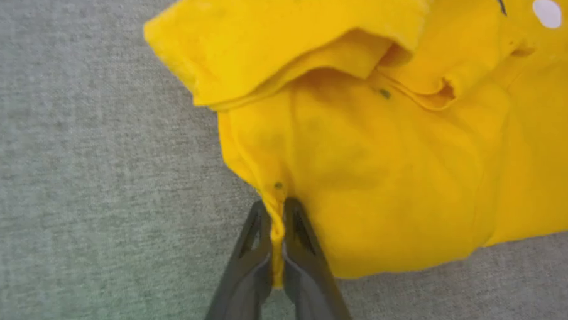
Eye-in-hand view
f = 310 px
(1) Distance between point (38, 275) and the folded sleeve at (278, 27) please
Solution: 9.4 cm
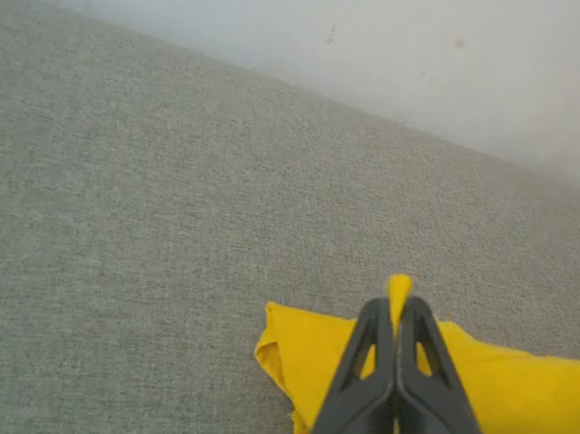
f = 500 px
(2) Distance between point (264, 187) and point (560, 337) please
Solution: 21.9 cm
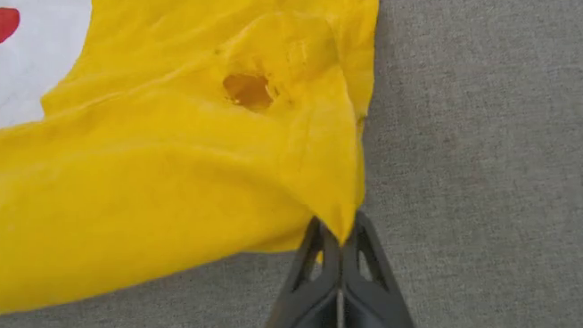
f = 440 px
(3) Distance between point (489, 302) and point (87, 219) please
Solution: 15.4 cm
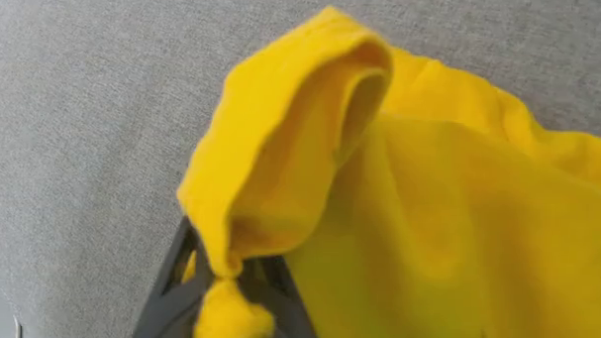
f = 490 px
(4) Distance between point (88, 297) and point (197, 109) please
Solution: 12.4 cm
